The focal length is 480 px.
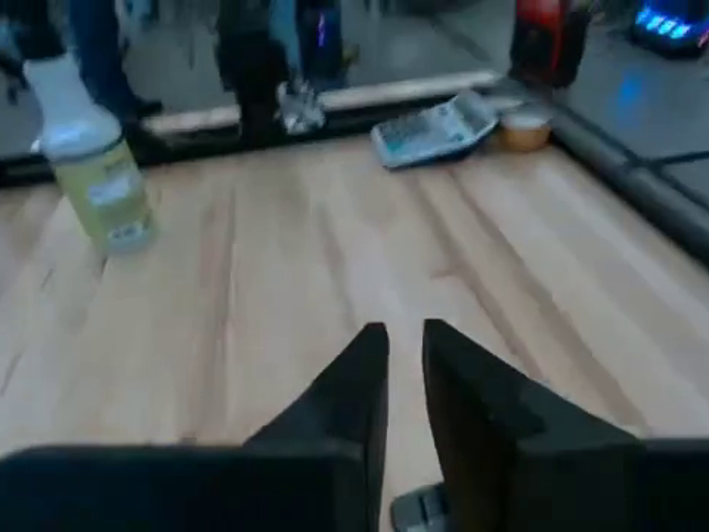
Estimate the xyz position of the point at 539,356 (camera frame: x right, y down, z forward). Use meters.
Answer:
(0.138, 0.068, 0.355)

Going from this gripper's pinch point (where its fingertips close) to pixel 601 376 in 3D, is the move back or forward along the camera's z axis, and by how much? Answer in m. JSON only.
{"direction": "forward", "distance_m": 0.228}

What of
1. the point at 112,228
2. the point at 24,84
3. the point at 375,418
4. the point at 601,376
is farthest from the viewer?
the point at 24,84

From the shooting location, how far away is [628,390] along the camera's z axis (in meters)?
0.33

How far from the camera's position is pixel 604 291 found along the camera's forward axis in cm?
40.5

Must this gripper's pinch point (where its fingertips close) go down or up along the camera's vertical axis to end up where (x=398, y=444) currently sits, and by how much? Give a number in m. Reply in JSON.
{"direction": "down", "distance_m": 0.096}

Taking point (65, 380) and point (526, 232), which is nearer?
point (65, 380)

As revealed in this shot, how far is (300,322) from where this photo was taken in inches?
15.89

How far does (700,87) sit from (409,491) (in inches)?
126.26

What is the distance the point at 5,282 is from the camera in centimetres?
48.4

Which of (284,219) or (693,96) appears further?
(693,96)

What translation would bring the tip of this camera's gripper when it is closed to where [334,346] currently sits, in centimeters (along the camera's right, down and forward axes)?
(-2.8, 4.5, 27.2)

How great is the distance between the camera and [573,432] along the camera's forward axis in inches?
2.37

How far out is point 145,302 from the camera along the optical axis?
441mm

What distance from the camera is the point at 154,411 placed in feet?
1.13

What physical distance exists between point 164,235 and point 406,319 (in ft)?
0.97

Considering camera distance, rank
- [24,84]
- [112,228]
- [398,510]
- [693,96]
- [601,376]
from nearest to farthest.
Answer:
1. [398,510]
2. [601,376]
3. [112,228]
4. [24,84]
5. [693,96]

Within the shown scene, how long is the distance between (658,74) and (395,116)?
114.56 inches

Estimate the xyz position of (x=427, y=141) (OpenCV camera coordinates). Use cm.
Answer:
(9.5, -16.2, 61.9)

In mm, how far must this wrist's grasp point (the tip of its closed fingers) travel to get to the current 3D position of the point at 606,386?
283

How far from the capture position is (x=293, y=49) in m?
0.58

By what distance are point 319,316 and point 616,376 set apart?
0.23 meters

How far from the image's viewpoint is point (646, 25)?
117.72 inches

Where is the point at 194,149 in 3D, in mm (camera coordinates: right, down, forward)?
(-220, -160, 661)

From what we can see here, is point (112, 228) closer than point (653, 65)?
Yes

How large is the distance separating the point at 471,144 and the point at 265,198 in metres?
0.26

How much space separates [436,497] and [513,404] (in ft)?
0.78
